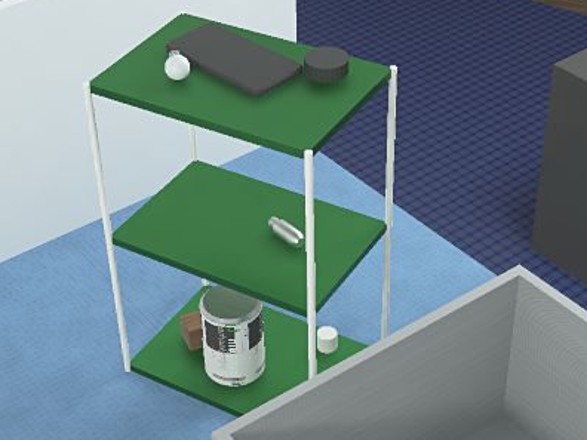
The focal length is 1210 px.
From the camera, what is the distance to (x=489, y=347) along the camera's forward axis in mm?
1344

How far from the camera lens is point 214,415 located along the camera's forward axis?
1.451m

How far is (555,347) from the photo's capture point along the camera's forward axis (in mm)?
1306

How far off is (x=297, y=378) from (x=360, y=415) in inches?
9.43

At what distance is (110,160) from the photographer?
5.662 ft

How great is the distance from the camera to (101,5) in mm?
1588

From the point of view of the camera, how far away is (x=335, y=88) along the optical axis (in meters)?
1.242

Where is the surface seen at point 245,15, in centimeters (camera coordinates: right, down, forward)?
(-7.0, -29.5, 175.3)

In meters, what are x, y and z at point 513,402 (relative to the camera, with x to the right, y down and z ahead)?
(0.253, 0.210, 1.409)

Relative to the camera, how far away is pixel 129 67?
4.220 feet

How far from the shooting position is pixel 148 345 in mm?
1535

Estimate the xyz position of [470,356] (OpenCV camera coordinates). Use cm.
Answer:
(19.2, 14.8, 132.8)

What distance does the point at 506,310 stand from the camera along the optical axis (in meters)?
1.326
